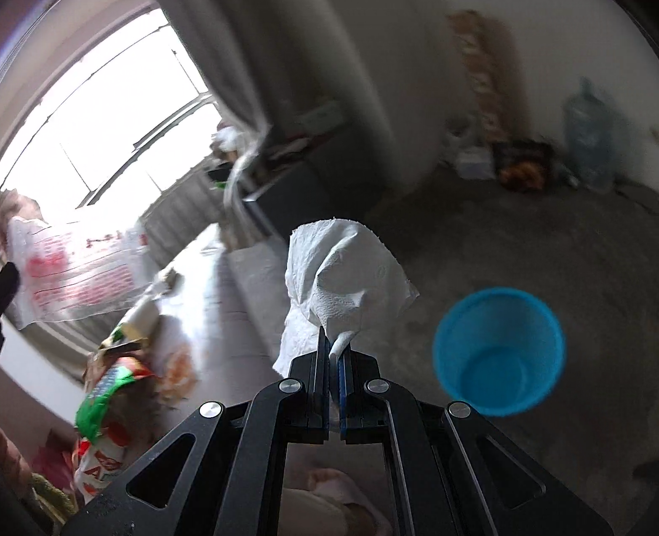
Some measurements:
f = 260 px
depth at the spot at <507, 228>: 77.0 cm
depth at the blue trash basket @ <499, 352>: 49.5 cm
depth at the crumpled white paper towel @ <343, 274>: 12.4 cm
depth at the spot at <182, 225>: 196.3 cm
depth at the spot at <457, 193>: 102.7 cm
